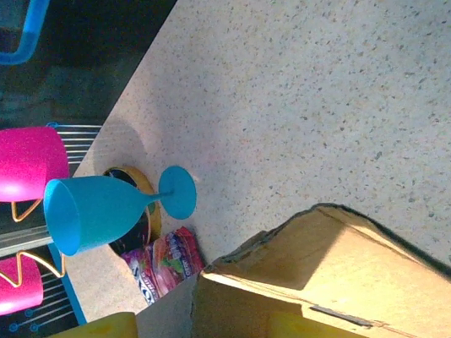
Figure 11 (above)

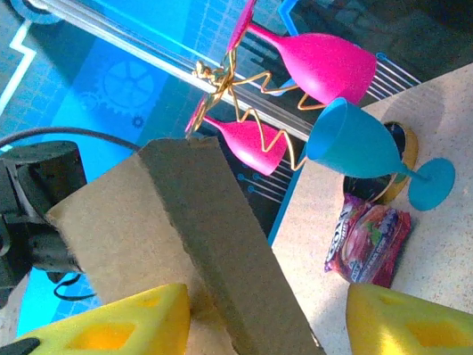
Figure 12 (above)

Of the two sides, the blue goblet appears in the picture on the right.
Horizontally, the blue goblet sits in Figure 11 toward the left.
